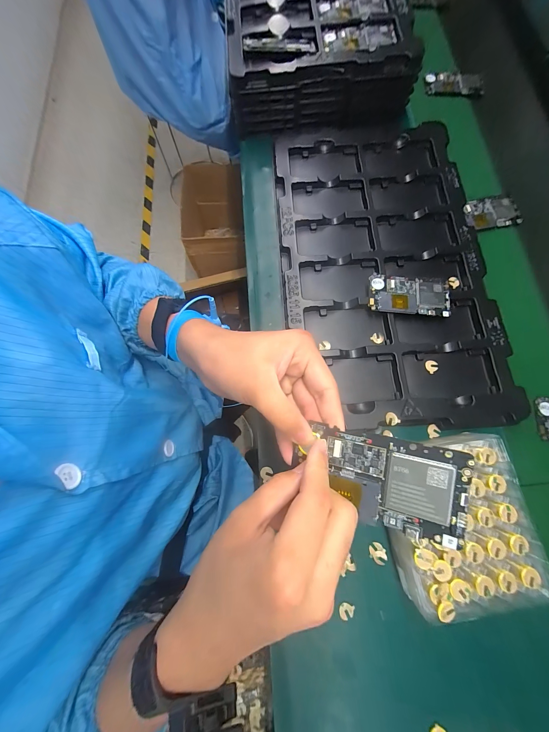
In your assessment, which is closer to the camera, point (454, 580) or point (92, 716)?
point (92, 716)

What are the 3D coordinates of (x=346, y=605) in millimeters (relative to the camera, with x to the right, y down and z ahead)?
(92, 304, 324)

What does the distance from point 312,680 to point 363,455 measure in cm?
33.4

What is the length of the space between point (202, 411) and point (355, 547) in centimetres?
31.7

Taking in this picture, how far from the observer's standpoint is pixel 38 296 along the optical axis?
19.4cm

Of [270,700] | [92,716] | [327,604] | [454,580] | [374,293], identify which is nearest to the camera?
[327,604]

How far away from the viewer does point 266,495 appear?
191 millimetres

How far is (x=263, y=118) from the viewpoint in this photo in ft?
1.589

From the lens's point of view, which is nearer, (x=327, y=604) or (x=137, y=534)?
(x=327, y=604)

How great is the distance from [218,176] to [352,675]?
1418mm

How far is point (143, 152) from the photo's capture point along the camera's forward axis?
3.831ft

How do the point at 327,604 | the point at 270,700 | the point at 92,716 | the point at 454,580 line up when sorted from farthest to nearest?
the point at 270,700, the point at 454,580, the point at 92,716, the point at 327,604

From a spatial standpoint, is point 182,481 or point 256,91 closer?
point 182,481

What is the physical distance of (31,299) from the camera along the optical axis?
7.48 inches

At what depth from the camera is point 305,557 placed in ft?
0.475

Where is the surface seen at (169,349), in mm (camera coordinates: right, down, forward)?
(-112, -17, 274)

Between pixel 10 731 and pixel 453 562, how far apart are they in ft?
1.263

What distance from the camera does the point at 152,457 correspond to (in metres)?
0.282

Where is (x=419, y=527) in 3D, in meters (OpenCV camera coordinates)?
(0.103, 0.116, 0.183)

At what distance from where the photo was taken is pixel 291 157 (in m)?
0.490

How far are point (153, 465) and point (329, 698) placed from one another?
345 mm

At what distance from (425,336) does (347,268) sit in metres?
0.168

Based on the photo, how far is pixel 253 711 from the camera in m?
0.438
